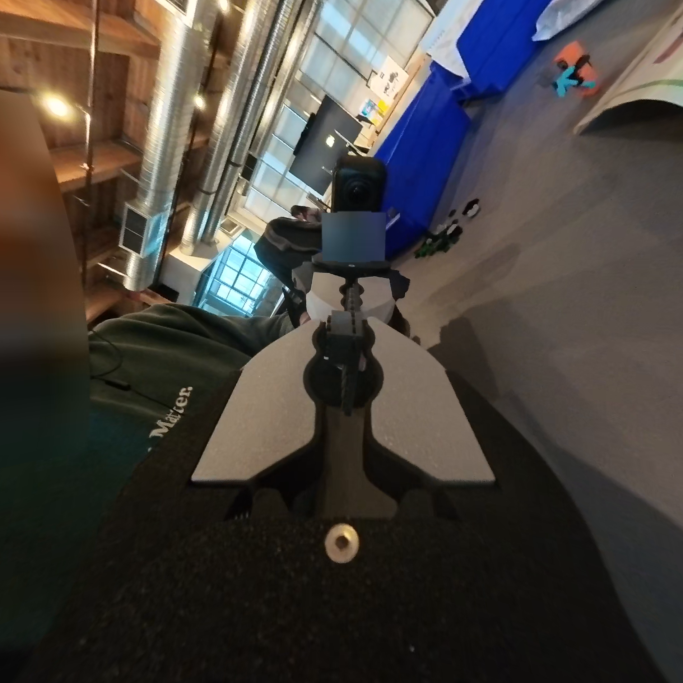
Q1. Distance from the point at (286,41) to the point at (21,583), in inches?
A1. 264.2 inches.

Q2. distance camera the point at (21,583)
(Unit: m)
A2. 0.194 metres.

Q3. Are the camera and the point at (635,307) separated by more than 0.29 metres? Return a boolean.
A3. False

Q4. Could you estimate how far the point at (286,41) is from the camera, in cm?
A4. 463.4 centimetres.

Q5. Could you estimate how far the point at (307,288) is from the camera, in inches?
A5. 8.2 inches.

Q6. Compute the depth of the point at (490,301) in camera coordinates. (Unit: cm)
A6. 23.4 centimetres.

